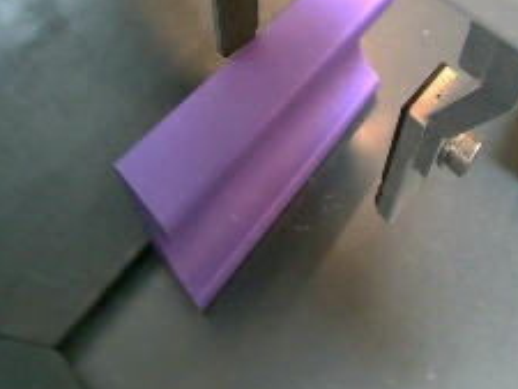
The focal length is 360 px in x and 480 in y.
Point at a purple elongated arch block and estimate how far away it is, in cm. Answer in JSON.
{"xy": [210, 178], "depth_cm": 13.5}
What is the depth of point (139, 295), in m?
0.176
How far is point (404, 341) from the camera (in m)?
0.163
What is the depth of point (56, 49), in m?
0.162
